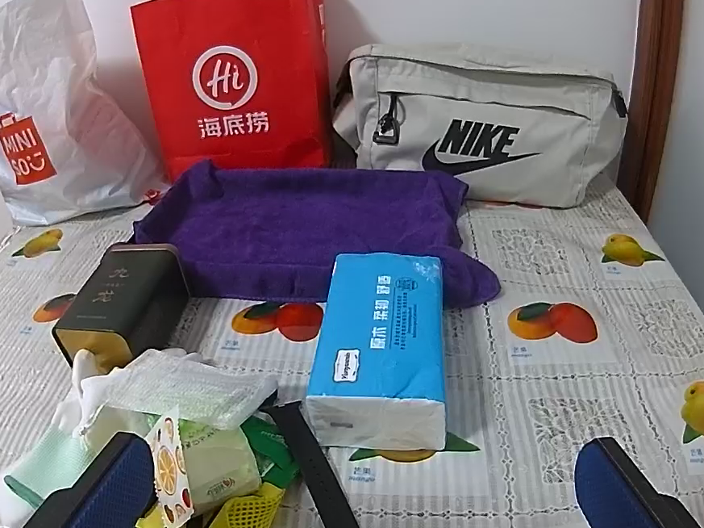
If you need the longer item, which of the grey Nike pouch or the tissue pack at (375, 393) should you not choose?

the tissue pack

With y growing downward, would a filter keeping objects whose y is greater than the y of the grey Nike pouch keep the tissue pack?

yes

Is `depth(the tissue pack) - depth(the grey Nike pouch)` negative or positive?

negative

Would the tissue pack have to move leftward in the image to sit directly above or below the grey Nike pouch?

no

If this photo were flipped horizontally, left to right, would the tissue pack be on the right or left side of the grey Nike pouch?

right

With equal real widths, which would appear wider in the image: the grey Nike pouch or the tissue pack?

the tissue pack

